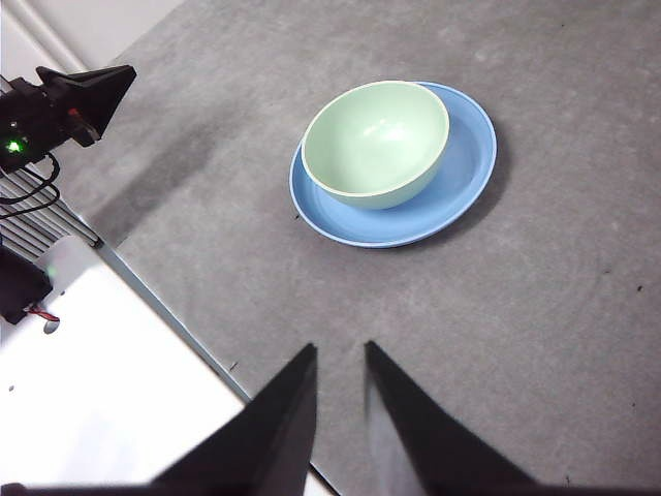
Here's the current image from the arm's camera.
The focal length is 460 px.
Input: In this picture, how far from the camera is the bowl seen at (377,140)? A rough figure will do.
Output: about 19 inches
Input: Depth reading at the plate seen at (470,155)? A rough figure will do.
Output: about 17 inches
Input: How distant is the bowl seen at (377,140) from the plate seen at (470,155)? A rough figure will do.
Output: about 4 inches
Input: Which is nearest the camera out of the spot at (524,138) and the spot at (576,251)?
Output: the spot at (576,251)
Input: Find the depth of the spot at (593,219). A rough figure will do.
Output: about 15 inches
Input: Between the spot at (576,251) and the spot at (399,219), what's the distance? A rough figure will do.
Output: about 6 inches
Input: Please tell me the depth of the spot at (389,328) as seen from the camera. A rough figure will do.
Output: about 15 inches
